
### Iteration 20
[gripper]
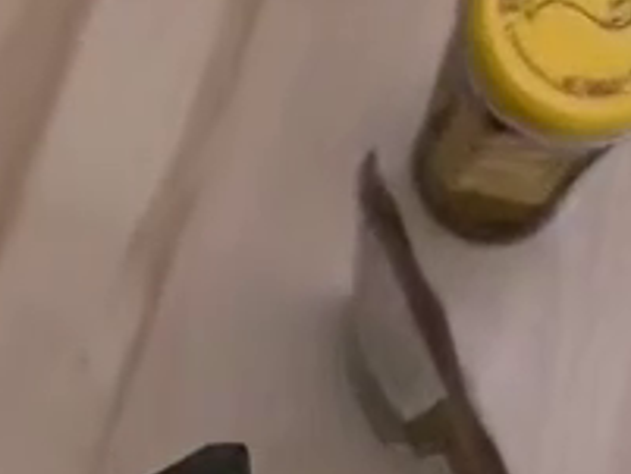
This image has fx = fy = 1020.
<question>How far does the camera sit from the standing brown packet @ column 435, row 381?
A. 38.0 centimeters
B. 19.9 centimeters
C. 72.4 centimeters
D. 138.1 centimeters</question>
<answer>B. 19.9 centimeters</answer>
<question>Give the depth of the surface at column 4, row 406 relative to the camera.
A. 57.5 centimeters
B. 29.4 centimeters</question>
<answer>B. 29.4 centimeters</answer>
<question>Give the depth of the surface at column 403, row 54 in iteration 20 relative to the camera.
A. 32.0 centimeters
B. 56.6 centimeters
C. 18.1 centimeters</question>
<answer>A. 32.0 centimeters</answer>
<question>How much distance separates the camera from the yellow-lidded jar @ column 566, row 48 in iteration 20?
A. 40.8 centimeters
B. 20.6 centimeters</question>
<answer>B. 20.6 centimeters</answer>

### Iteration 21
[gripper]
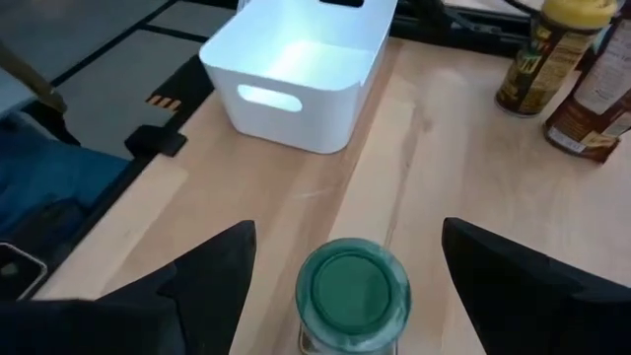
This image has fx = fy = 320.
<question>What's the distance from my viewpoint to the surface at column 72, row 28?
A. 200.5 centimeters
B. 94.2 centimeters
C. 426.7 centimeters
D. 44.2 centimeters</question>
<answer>A. 200.5 centimeters</answer>
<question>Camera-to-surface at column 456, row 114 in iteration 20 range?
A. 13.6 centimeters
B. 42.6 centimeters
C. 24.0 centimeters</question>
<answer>C. 24.0 centimeters</answer>
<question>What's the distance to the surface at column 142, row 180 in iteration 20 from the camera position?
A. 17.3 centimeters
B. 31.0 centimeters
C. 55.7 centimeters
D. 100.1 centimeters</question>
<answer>B. 31.0 centimeters</answer>

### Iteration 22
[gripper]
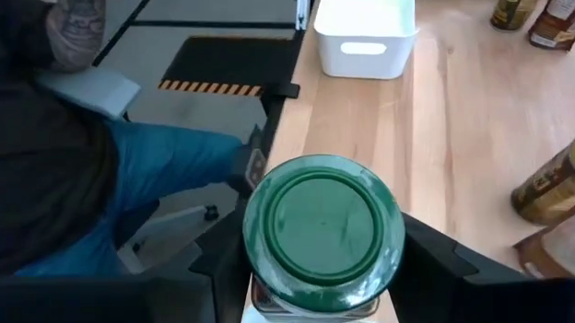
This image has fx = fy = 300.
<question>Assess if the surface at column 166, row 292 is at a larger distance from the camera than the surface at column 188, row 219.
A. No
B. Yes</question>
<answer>A. No</answer>

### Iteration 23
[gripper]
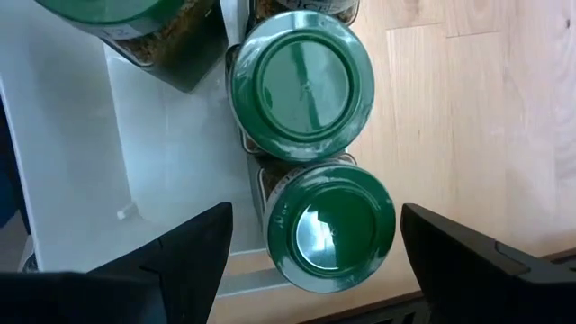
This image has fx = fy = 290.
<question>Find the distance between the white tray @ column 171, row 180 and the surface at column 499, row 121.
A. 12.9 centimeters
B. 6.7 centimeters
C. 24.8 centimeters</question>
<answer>C. 24.8 centimeters</answer>
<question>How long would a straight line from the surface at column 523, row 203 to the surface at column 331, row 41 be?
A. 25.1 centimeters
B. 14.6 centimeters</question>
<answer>A. 25.1 centimeters</answer>
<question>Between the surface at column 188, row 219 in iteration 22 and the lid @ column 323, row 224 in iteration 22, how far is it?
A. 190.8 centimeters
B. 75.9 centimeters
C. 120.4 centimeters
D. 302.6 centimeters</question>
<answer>C. 120.4 centimeters</answer>

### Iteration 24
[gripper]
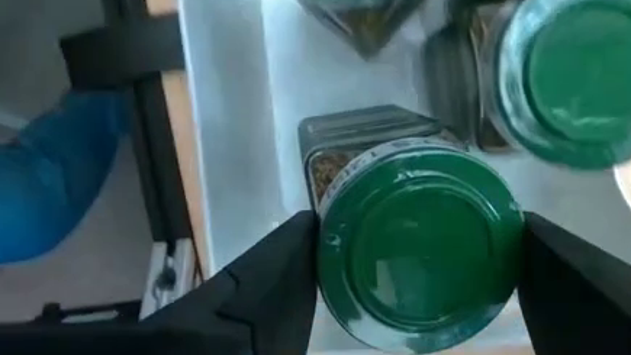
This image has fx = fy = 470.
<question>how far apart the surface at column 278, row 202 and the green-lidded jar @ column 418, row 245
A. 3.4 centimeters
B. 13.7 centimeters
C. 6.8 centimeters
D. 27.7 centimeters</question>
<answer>B. 13.7 centimeters</answer>
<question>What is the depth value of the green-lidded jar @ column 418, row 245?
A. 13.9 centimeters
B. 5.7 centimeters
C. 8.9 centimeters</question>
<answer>C. 8.9 centimeters</answer>
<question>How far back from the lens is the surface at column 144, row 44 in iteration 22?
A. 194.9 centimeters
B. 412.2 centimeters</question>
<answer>A. 194.9 centimeters</answer>
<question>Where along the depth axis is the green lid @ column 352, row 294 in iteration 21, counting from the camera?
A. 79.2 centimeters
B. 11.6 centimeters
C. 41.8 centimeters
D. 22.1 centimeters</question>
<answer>B. 11.6 centimeters</answer>
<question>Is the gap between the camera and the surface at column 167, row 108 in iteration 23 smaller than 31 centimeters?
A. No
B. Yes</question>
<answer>B. Yes</answer>
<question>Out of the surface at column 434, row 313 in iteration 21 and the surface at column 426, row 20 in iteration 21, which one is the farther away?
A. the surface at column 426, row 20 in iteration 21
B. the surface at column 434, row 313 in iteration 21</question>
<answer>A. the surface at column 426, row 20 in iteration 21</answer>
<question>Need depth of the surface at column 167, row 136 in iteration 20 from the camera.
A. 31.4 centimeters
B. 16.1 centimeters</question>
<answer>A. 31.4 centimeters</answer>
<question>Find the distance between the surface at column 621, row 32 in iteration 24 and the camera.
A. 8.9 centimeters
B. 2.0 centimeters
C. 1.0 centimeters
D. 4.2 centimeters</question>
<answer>A. 8.9 centimeters</answer>
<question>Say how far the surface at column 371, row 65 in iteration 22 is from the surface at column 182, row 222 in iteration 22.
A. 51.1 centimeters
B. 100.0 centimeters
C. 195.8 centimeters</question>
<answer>B. 100.0 centimeters</answer>
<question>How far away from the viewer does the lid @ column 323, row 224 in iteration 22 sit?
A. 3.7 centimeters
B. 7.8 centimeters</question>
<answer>B. 7.8 centimeters</answer>
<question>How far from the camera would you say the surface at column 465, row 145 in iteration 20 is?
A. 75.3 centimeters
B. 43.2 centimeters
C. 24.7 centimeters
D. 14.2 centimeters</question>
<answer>C. 24.7 centimeters</answer>
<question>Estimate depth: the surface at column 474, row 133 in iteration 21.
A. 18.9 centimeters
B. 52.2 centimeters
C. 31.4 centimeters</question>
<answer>C. 31.4 centimeters</answer>
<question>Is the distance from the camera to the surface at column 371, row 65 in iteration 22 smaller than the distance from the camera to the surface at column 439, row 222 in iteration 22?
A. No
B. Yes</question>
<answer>A. No</answer>
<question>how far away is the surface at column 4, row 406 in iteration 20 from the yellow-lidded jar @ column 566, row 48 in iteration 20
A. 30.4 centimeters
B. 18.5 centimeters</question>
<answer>B. 18.5 centimeters</answer>
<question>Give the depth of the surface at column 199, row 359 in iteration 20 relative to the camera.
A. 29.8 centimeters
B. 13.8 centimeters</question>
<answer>A. 29.8 centimeters</answer>
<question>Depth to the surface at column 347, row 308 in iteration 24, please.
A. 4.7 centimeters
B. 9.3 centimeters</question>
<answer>B. 9.3 centimeters</answer>
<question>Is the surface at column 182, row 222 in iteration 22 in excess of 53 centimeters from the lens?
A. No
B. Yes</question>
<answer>B. Yes</answer>
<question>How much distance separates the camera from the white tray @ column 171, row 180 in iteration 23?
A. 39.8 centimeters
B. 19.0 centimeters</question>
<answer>B. 19.0 centimeters</answer>
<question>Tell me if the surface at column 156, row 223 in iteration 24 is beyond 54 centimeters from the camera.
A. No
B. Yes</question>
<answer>A. No</answer>
